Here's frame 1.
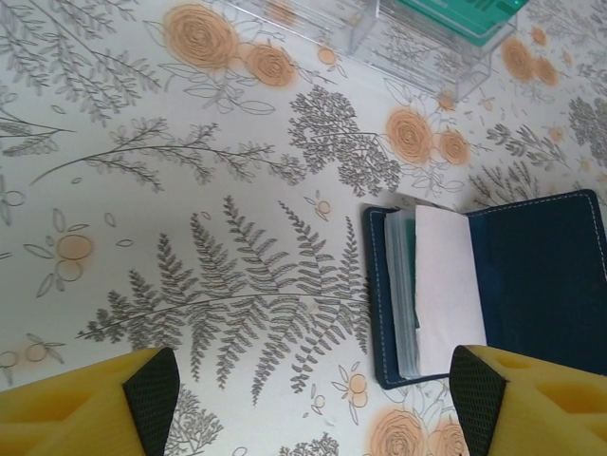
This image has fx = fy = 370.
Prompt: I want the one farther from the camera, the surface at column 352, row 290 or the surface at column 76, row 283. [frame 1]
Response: the surface at column 352, row 290

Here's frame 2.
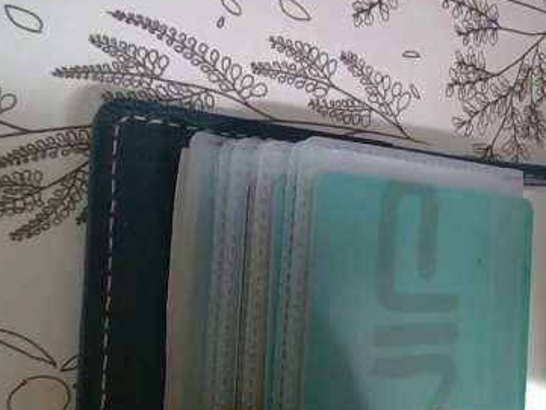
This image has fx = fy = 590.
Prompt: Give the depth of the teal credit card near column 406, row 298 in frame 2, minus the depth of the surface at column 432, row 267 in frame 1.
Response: -4.3 in

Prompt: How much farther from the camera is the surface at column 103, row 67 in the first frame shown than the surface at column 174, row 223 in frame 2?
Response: 3.2 in

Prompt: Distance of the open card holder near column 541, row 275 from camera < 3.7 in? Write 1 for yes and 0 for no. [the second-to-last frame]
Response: 0

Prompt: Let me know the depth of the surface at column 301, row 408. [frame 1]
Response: 7.3 in

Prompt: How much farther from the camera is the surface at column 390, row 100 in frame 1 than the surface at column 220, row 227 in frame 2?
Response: 6.3 in

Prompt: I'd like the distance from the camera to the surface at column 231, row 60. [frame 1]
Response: 8.2 in

